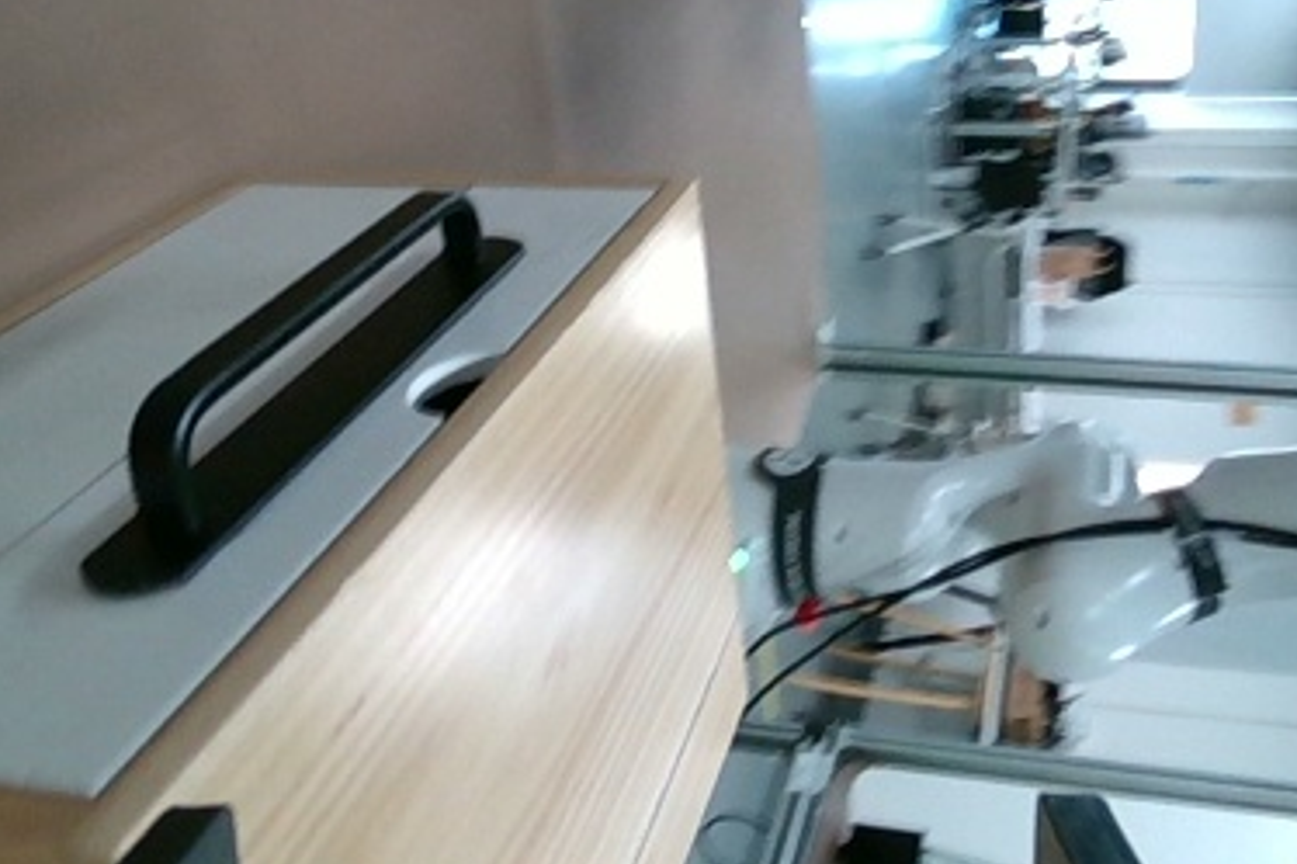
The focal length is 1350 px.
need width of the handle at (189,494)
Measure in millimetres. ~40 mm
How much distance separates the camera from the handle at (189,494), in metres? ~0.316 m
